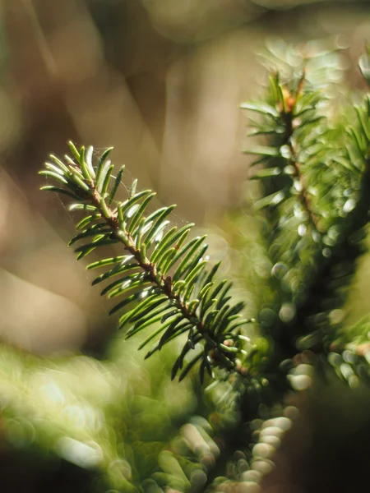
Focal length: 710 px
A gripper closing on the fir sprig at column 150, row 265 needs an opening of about 3.3 cm.
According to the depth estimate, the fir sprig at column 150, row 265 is 19.8 cm from the camera.
